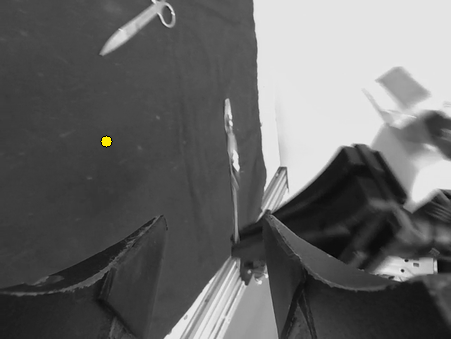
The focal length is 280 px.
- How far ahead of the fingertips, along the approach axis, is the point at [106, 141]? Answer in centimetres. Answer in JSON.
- {"estimate_cm": 11.3}
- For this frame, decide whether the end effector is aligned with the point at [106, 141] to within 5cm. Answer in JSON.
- {"estimate": false}
